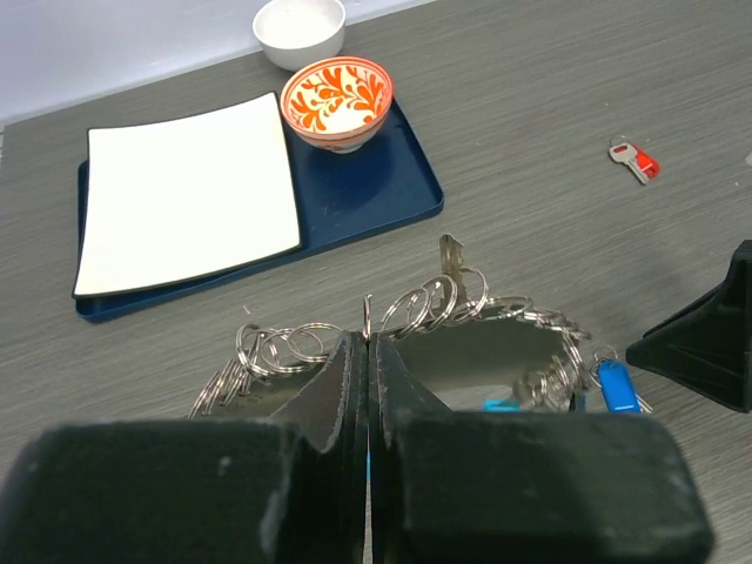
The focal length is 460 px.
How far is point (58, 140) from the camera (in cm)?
54.4
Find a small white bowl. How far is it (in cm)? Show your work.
Pixel: (299, 32)
Endpoints: (255, 35), (343, 35)
Apparent span = 343 − 255 = 88 px
Physical span ≈ 10.4 cm
Depth = focal length × physical span ÷ apparent span = 460 × 10.4 ÷ 88 = 54.4 cm
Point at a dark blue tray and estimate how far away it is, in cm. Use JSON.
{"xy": [367, 193], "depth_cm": 46.3}
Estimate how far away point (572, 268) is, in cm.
40.7
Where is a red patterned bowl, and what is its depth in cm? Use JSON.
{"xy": [335, 102], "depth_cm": 50.2}
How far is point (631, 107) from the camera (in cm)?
49.3
